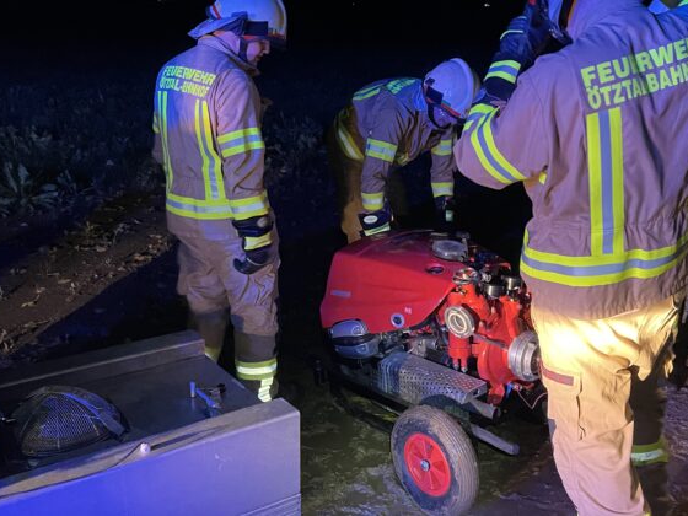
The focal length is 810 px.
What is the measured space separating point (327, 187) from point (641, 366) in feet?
21.8

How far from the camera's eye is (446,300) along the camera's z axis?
3899mm

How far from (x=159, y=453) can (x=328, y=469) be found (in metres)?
1.65

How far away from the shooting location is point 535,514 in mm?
3857

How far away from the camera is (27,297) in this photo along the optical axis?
6.40m

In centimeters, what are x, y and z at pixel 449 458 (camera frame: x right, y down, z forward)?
(47, 89, 360)

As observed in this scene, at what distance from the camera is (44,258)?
7210mm

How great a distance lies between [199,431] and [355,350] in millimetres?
1618

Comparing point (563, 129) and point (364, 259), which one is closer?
point (563, 129)

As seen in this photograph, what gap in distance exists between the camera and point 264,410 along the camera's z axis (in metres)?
2.98

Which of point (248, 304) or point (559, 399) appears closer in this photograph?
point (559, 399)

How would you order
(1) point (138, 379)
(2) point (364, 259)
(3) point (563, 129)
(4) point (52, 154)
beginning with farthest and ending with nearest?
(4) point (52, 154), (2) point (364, 259), (1) point (138, 379), (3) point (563, 129)

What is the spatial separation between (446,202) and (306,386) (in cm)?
189

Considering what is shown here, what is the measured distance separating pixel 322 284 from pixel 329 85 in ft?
36.4

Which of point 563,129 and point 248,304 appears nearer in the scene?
point 563,129

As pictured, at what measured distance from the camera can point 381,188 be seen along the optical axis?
17.4 ft

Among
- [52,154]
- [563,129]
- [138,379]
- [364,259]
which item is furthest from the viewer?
[52,154]

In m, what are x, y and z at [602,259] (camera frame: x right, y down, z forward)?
(0.93, 0.01, 2.94)

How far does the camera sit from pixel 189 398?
3.39 meters

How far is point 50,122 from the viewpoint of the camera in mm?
12265

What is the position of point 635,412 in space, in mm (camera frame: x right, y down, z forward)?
(1309, 692, 3660)

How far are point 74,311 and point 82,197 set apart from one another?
3.15m

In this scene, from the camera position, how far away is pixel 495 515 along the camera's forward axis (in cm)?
385
